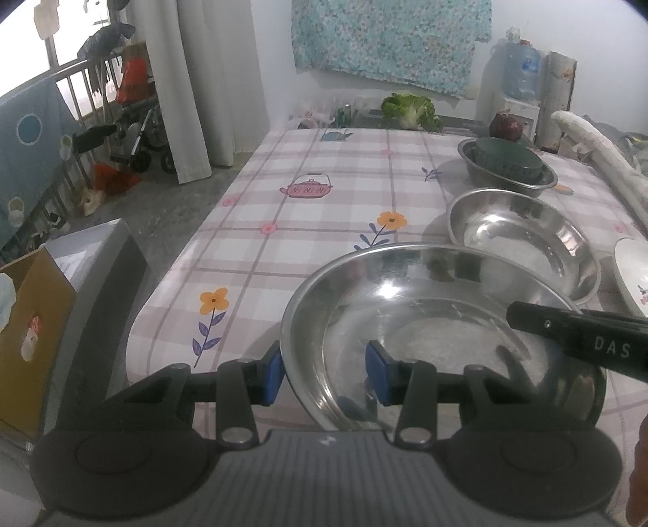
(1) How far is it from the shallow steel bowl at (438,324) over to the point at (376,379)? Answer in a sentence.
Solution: That's roughly 3.7 inches.
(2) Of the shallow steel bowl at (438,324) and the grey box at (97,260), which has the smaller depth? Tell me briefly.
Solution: The shallow steel bowl, I think.
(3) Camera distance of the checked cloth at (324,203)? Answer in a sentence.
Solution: It's about 15.7 inches away.
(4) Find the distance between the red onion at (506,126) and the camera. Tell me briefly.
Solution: Looks like 24.7 inches.
